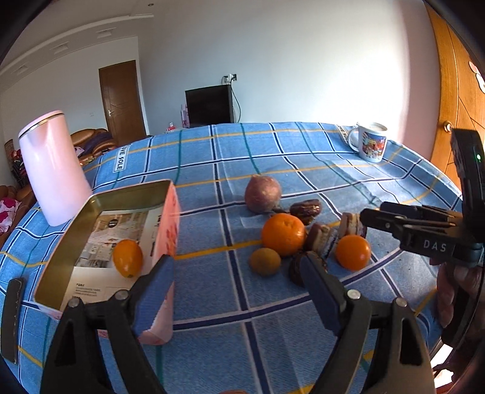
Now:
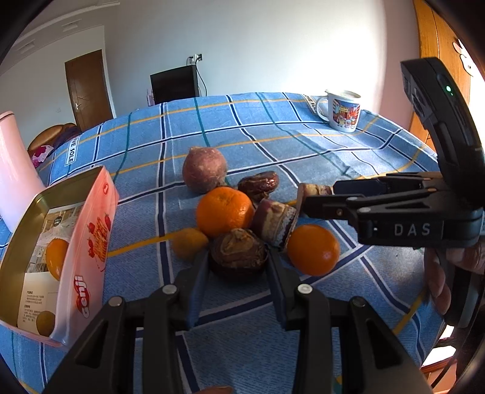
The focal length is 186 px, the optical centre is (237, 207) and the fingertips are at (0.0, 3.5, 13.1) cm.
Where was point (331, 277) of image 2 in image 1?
[359, 281]
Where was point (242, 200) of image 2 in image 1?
[299, 224]
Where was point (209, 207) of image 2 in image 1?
[276, 229]
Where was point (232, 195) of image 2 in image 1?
[293, 220]
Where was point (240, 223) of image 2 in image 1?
[298, 241]
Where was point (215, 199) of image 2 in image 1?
[281, 223]
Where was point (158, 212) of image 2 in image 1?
[222, 226]
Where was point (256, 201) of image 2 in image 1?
[306, 223]
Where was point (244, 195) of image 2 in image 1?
[298, 220]
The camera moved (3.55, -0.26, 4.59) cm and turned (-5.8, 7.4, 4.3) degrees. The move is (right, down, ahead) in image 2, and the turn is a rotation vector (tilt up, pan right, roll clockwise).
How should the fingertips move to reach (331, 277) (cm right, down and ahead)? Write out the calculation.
Same point in image 1: (359, 281)
Lens distortion: too large to triangulate
Depth ≈ 12.0 cm
Right of the camera ≈ 7.1 cm
Down from the camera ≈ 5.3 cm
From the fingertips = (right, down, depth) - fingertips = (7.1, 5.3, 12.0) - (0.0, 3.5, 13.1) = (7.1, 1.8, -1.1) cm
Between the fingers? no
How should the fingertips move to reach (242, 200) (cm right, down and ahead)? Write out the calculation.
Same point in image 1: (299, 224)
Lens distortion: too large to triangulate
Depth ≈ 14.3 cm
Right of the camera = (x - centre x) * depth / focal length = (242 - 237) * 14.3 / 186 = 0.4 cm
Down from the camera = (y - centre y) * depth / focal length = (200 - 207) * 14.3 / 186 = -0.5 cm
From the fingertips = (right, down, depth) - fingertips = (0.4, -0.5, 14.3) - (0.0, 3.5, 13.1) = (0.4, -4.0, 1.2) cm
Between the fingers? no
